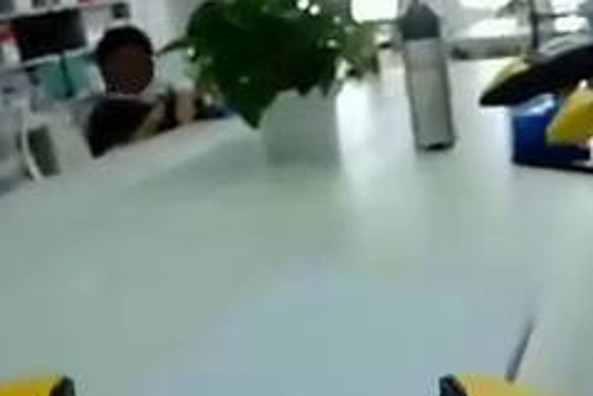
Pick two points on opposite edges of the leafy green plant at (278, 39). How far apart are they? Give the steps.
Real size ≈ 27.9 cm
Edges: (199, 77), (349, 6)
Apparent size = sqrt((349 - 199)^2 + (77 - 6)^2) = 166 px
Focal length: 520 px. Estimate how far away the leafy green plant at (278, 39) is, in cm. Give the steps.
Depth = focal length * real size / apparent size = 520 * 27.9 / 166 = 87.4 cm
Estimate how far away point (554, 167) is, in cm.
62.7
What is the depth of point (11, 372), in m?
0.401
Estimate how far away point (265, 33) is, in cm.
83.3
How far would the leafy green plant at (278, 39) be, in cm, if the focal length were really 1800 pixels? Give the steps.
Depth = focal length * real size / apparent size = 1800 * 27.9 / 166 = 302.5 cm
